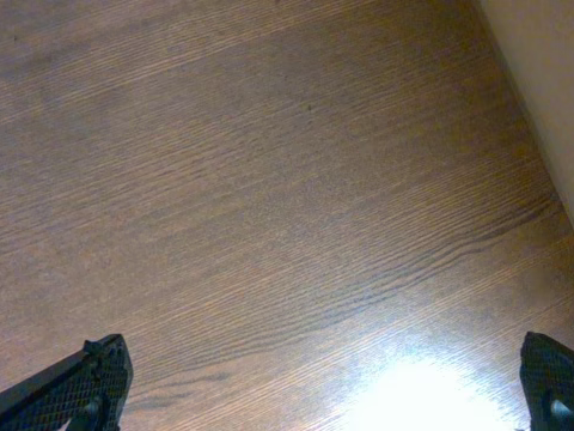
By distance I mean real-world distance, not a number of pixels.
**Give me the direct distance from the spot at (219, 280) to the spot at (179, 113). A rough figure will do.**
about 156 millimetres

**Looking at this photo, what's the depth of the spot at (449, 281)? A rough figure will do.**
about 363 millimetres

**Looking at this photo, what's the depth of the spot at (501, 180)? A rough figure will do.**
about 377 millimetres

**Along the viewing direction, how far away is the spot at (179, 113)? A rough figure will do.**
about 361 millimetres

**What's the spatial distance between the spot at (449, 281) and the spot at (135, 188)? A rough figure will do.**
about 302 millimetres

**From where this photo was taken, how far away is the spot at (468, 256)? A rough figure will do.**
about 367 millimetres

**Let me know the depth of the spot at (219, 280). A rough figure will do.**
about 349 millimetres

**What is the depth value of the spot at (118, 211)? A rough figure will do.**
about 349 millimetres

